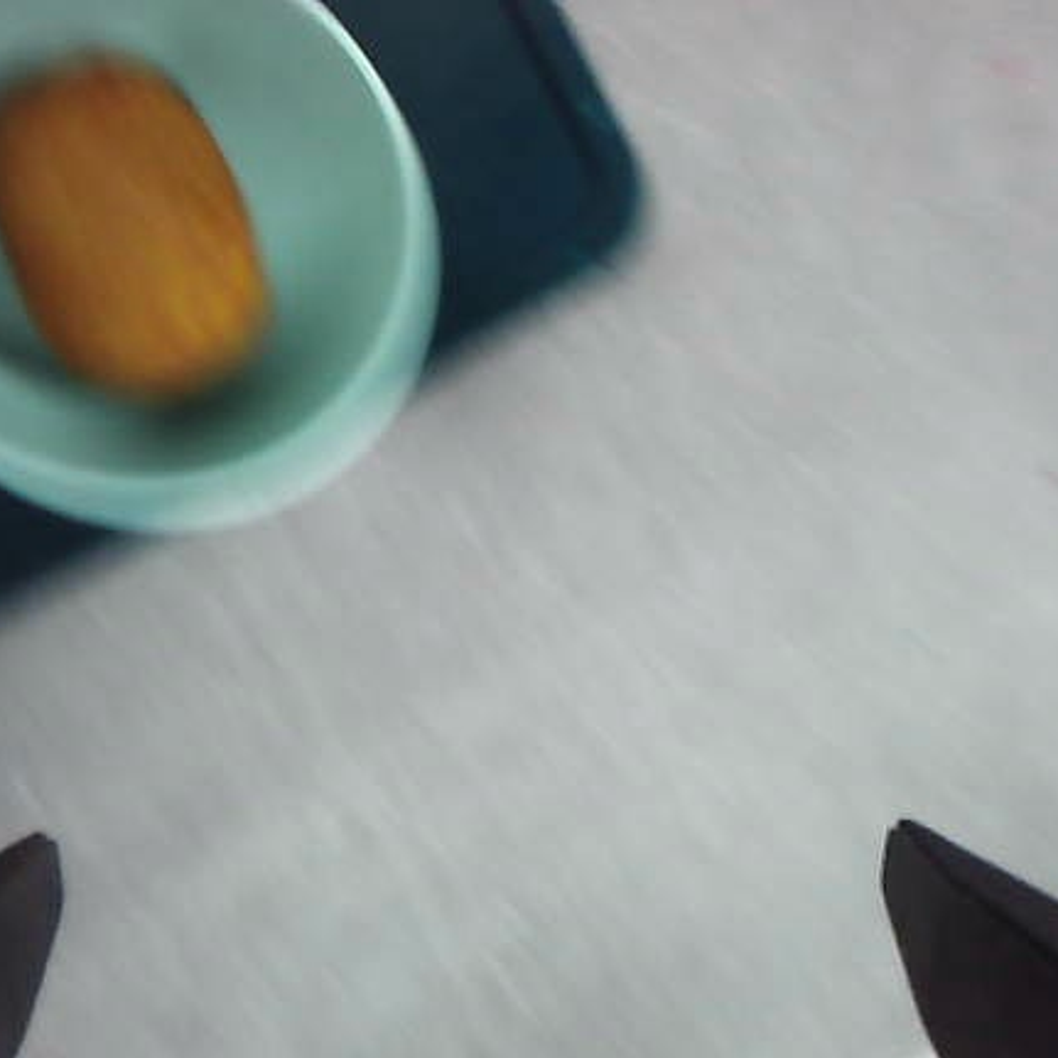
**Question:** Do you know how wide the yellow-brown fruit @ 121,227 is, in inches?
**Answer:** It's about 2.2 in across.

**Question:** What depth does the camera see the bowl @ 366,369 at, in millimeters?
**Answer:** Close to 261 mm.

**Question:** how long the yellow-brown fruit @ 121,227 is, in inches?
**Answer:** Maybe 3.1 in.

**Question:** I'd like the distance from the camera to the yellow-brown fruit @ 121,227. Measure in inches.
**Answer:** Roughly 9.9 in.

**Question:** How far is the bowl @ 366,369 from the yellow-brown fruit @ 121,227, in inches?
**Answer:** Around 2.4 in, point to point.

